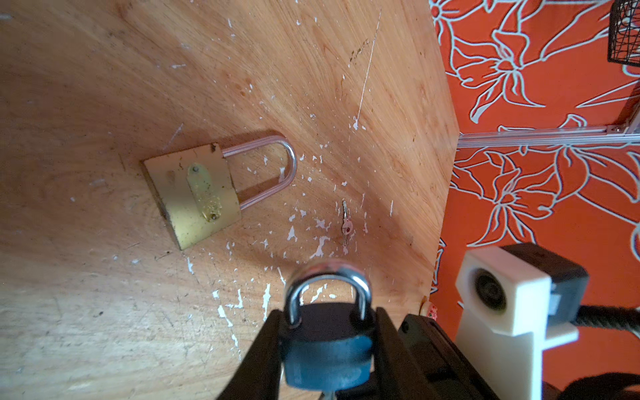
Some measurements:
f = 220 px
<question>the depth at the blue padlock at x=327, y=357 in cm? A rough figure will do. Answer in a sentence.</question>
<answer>I'd estimate 8 cm.</answer>
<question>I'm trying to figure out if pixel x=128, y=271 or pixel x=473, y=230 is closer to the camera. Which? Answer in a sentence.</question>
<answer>Pixel x=128, y=271 is closer.</answer>
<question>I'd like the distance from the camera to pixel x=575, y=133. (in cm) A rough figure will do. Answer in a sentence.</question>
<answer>It's roughly 65 cm from the lens.</answer>
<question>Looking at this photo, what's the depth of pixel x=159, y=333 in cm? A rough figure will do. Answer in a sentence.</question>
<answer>Pixel x=159, y=333 sits about 15 cm away.</answer>
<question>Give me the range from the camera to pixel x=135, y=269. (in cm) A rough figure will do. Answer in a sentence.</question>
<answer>The camera is 14 cm from pixel x=135, y=269.</answer>
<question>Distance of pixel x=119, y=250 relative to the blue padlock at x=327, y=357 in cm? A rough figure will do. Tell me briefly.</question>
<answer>13 cm</answer>
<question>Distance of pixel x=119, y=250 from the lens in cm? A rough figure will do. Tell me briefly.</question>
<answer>Estimated at 13 cm.</answer>
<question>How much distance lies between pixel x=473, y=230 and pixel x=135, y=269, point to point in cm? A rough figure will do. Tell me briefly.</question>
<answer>Close to 83 cm.</answer>
